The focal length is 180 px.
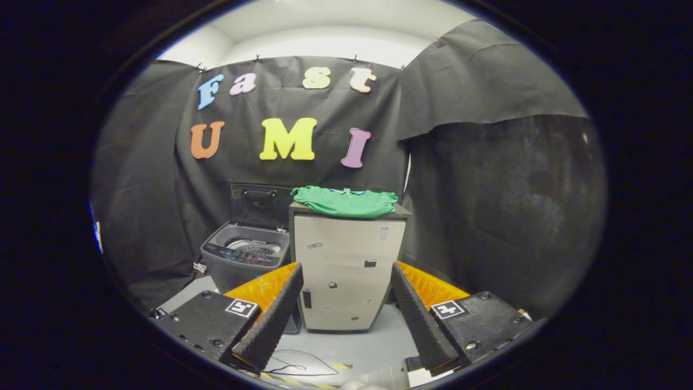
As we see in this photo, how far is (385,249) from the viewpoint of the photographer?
0.547m

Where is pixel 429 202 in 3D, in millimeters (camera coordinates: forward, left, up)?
(884, -419, -2)

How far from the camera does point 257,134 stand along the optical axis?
3.115ft

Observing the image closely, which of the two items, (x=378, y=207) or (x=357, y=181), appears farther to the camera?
(x=357, y=181)

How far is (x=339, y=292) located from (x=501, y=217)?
66.1 centimetres

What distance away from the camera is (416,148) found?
39.31 inches

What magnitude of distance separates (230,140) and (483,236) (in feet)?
4.927

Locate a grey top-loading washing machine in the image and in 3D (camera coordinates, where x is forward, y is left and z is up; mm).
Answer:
(244, 258), at (518, 378, -230)

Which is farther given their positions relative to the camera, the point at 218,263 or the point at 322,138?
the point at 322,138

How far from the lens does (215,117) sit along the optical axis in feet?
2.755

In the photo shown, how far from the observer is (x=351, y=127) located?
1.065 meters

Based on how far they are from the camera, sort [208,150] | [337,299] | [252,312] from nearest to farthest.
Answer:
[252,312] → [337,299] → [208,150]

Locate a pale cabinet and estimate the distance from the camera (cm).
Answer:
(346, 271), 55.5 cm

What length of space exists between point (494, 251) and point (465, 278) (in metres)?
0.213

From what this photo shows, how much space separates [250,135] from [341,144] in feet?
2.003

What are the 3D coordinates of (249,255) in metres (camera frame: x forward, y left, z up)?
(0.541, 0.367, -0.224)

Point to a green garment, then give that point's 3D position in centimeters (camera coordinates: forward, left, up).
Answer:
(346, 201), at (57.7, 1.4, 0.1)

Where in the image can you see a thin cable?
[302, 368]

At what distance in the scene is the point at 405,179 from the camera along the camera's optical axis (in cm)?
109.5

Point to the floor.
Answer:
(352, 341)

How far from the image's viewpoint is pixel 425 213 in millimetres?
927

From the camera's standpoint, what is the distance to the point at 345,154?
1120 millimetres
